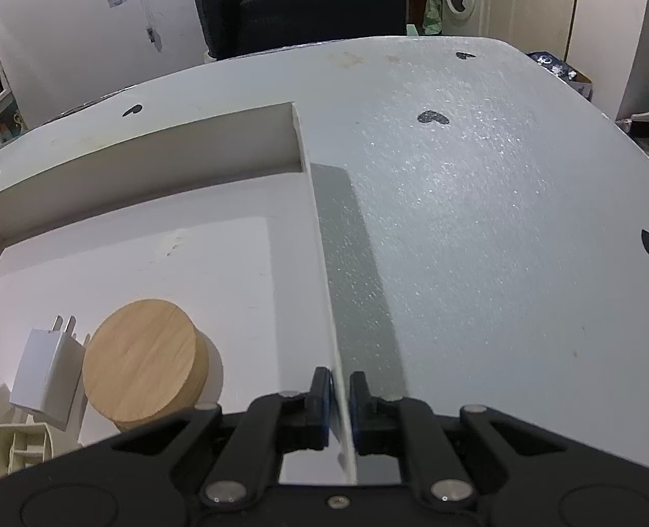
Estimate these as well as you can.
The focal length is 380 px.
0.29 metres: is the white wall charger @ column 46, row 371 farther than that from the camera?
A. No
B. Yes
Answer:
A
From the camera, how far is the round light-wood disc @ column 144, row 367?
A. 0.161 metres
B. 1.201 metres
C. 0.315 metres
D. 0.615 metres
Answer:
A
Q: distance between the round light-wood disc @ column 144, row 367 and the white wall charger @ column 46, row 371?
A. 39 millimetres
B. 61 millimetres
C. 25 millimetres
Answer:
B
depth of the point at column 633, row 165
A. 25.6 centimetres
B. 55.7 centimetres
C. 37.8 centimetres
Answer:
A
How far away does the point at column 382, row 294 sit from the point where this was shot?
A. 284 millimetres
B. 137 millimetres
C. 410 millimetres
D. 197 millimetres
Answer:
D
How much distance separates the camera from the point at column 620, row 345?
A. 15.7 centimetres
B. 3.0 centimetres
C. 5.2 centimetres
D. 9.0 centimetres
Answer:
A
